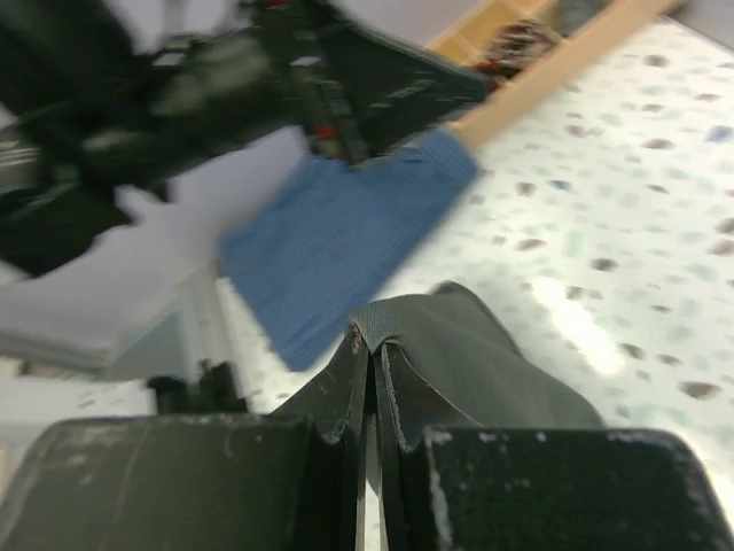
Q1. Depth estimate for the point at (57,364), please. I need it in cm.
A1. Looks like 73 cm.

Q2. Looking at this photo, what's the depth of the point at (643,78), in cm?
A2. Estimated at 51 cm.

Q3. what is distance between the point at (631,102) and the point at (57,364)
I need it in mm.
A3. It comes to 908 mm.

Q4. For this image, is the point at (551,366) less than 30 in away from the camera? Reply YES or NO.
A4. YES

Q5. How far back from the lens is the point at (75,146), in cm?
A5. It's about 22 cm away.

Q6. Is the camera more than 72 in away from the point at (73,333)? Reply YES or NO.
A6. NO

